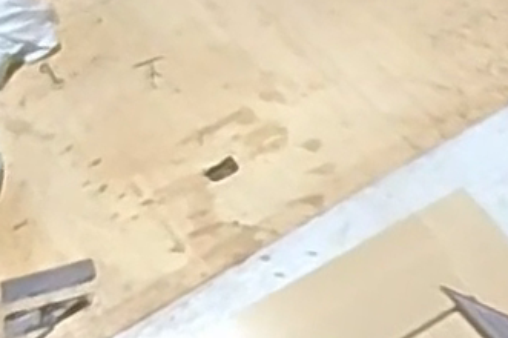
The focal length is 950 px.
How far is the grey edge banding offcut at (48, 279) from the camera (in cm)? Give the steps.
Edges: (0, 294), (95, 269)
Actual size ≈ 8.2 cm
Size in the image = √((95 - 0)² + (294 - 269)²) = 98 px
Depth = focal length × actual size / size in the image = 950 × 8.2 / 98 = 79.5 cm
